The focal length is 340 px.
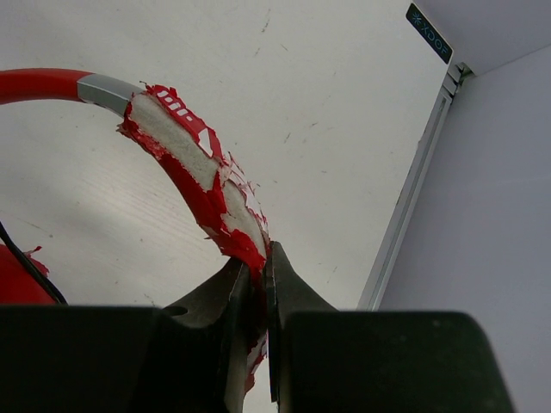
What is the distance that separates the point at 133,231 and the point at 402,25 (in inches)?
19.00

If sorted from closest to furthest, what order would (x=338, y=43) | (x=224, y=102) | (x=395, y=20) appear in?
1. (x=224, y=102)
2. (x=338, y=43)
3. (x=395, y=20)

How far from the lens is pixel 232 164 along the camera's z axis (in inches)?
4.40

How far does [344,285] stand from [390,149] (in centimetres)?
20.3

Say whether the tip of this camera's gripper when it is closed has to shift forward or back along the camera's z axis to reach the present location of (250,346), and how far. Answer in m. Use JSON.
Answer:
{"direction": "back", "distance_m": 0.039}

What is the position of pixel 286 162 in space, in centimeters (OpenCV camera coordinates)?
(1.2, -5.8, 39.7)

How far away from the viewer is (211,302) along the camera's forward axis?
8.1 cm

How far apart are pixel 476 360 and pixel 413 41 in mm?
588

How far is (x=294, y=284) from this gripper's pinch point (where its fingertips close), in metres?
0.055

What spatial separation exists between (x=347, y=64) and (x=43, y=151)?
14.48 inches

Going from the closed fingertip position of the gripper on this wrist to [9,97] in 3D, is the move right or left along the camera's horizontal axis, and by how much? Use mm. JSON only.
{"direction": "left", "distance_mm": 86}

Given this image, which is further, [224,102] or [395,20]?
[395,20]

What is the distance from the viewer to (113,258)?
1.006 ft

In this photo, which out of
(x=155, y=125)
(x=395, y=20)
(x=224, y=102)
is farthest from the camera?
(x=395, y=20)

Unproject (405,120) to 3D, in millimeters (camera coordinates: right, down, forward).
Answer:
(192, -134, 494)

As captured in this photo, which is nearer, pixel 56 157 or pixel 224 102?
pixel 56 157

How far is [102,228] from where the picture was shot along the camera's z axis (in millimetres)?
305

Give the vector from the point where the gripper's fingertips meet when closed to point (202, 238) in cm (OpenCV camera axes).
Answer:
(-6.8, 1.1, 19.6)

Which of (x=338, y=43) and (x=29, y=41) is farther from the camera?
(x=338, y=43)

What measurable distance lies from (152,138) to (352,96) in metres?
0.394

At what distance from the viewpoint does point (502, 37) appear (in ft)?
1.700

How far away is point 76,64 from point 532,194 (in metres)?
0.511

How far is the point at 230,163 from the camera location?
0.111 m

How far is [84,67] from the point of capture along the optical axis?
1.005 feet

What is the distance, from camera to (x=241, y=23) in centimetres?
38.2

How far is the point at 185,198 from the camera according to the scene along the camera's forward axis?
0.112m

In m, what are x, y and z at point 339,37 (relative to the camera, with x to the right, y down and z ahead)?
(0.085, -0.233, 0.447)
